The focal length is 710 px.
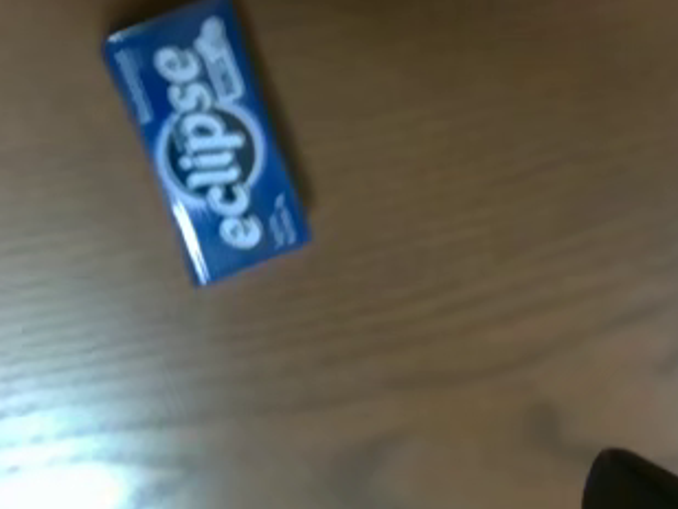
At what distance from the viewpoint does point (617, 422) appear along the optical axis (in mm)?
285

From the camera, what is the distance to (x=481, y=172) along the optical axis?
25.0 centimetres

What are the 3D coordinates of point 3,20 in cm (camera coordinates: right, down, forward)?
(-10.0, -7.0, 19.9)

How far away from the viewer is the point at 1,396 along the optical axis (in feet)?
0.724

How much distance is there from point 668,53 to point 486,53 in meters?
0.065

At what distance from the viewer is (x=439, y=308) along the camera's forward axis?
256 mm

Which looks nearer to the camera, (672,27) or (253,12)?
(253,12)

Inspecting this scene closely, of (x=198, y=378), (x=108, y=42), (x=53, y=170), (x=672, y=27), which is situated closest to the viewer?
(x=108, y=42)

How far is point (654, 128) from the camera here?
26.4 cm

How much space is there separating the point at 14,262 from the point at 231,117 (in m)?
0.084

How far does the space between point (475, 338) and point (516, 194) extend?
0.052 m

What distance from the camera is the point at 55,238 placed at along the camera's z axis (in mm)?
216

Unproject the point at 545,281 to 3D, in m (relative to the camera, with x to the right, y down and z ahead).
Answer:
(0.071, 0.010, 0.265)

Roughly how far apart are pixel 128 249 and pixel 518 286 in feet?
0.446

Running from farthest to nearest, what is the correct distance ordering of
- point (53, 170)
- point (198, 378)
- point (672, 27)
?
point (672, 27), point (198, 378), point (53, 170)

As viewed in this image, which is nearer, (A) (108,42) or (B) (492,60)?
(A) (108,42)

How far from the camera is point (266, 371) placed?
24.4 cm

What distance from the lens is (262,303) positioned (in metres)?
0.238

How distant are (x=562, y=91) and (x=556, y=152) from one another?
0.81 inches

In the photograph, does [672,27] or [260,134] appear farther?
[672,27]

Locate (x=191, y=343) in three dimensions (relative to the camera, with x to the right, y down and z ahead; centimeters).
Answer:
(-4.9, 3.0, 23.5)

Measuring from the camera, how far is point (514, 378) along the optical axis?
0.883 ft

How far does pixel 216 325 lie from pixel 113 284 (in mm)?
37
